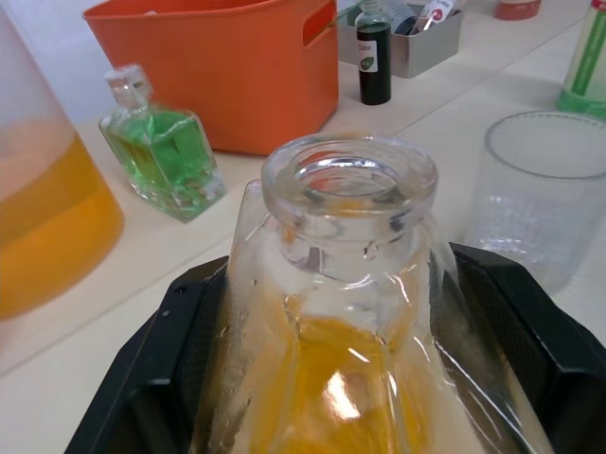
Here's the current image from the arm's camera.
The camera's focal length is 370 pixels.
(1) From the camera, how far is the point at column 572, row 77?
[1] 15.9 centimeters
[2] 34.7 centimeters
Solution: 2
(2) Based on this photo, what's the distance between the point at column 106, row 198 and the point at column 592, row 16?
[1] 25.8 centimeters
[2] 45.1 centimeters
Solution: 2
(3) Report the depth value at the point at column 106, row 198.
[1] 10.0 centimeters
[2] 33.4 centimeters
[3] 18.3 centimeters
Solution: 2
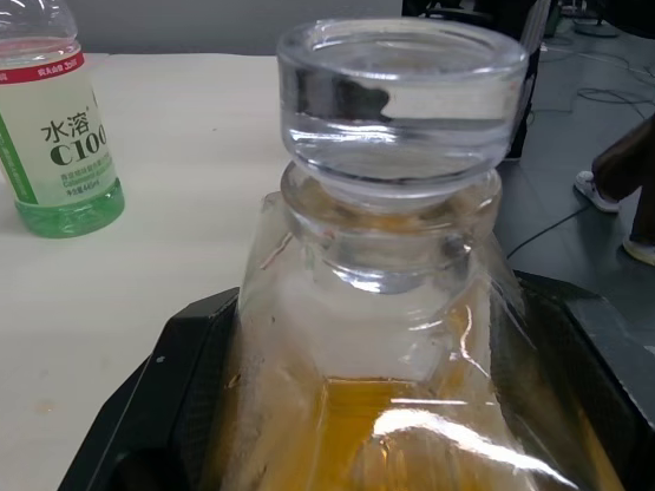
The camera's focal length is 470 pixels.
(4) From the camera, how far is the point at column 619, row 326?
[1] 6.8 centimeters
[2] 13.4 centimeters
[3] 3.4 centimeters
[4] 26.7 centimeters
Solution: 1
(5) Based on this photo, what's the distance between the point at column 619, row 326 and the point at column 611, row 378?
Solution: 1.0 centimeters
(6) Report the depth value at the point at column 611, row 378.
[1] 9.2 centimeters
[2] 6.1 centimeters
Solution: 2
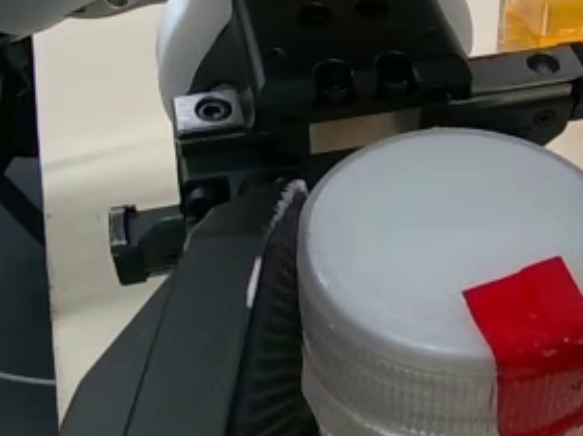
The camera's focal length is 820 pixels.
(7) From the camera, how far is the point at column 523, row 288?
[1] 7.9 centimeters
[2] 13.7 centimeters
Solution: 1
(8) Based on this photo, what's the distance between the point at column 356, row 9 and the point at column 523, row 288?
[1] 7.2 centimeters
[2] 14.4 centimeters
[3] 28.7 centimeters
[4] 57.2 centimeters
Solution: 1
(9) Report the depth value at the point at column 153, row 366.
[1] 6.6 centimeters
[2] 14.4 centimeters
Solution: 1
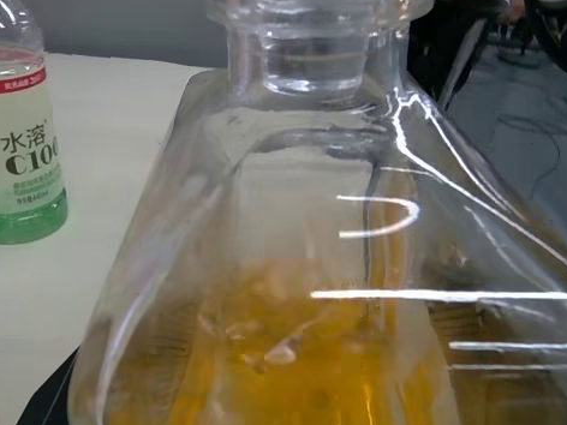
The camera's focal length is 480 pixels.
(10) From the camera, how far is the point at column 24, row 183?
[1] 15.1 centimeters
[2] 27.3 centimeters
Solution: 2
(11) Based on this photo, what's the distance between the point at column 0, row 213 and the point at column 4, row 136?
[1] 4.8 centimeters
[2] 15.5 centimeters
[3] 8.6 centimeters
[4] 2.7 centimeters
Solution: 1
(12) Report the depth value at the point at column 72, row 211.
[1] 15.7 centimeters
[2] 32.5 centimeters
Solution: 2
